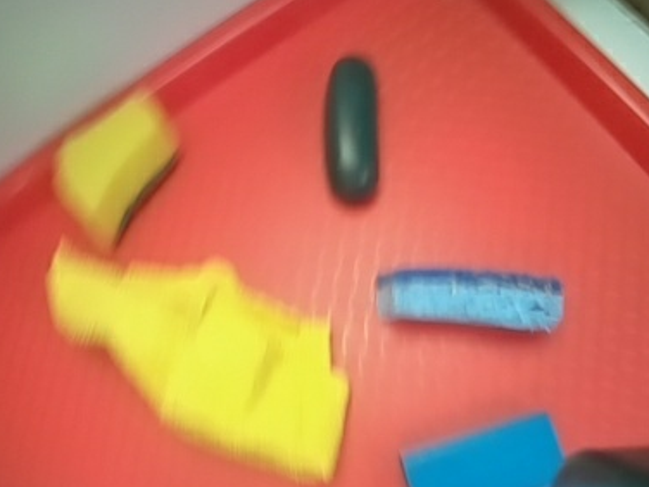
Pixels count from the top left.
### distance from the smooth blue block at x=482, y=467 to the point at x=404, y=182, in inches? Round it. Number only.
5

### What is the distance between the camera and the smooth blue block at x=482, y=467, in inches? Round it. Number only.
9

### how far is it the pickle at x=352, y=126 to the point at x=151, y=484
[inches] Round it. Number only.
7

